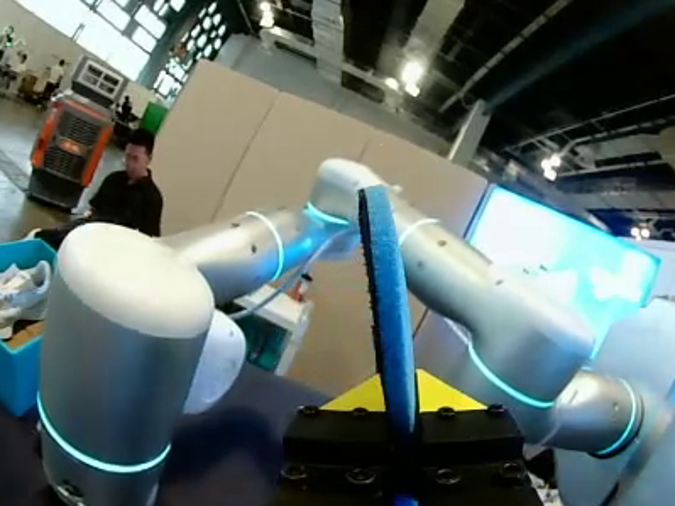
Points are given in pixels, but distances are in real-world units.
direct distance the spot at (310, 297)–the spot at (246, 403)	1.38 m
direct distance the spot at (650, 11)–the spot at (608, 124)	2.83 m
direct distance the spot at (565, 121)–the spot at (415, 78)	3.07 m
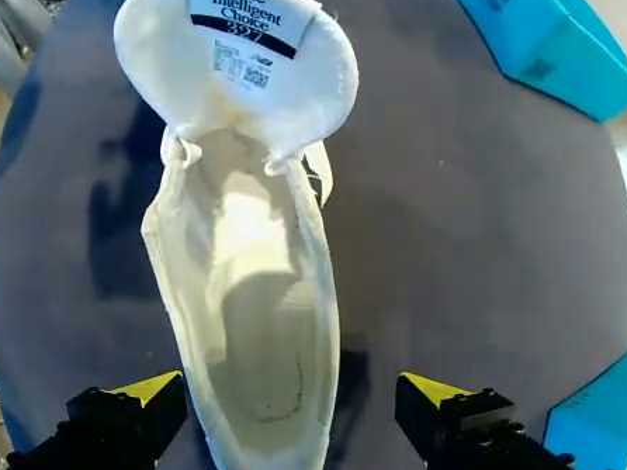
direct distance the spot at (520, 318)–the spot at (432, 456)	0.23 m
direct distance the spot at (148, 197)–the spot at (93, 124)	0.11 m
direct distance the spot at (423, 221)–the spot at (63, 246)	0.31 m
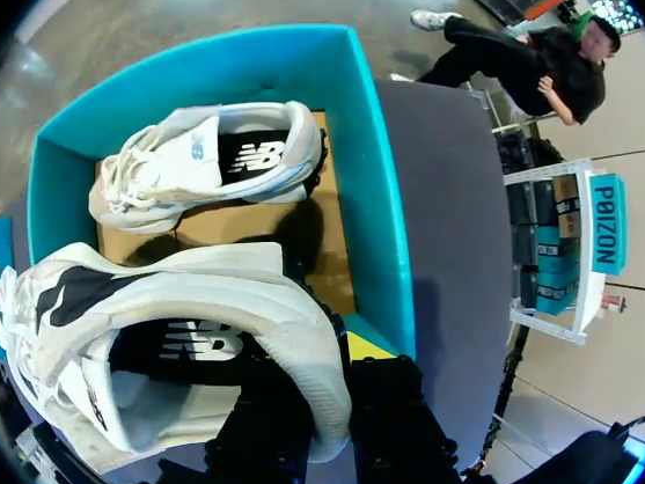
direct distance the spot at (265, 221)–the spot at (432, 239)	0.23 m
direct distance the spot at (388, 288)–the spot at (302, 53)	0.22 m
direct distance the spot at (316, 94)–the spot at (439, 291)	0.32 m
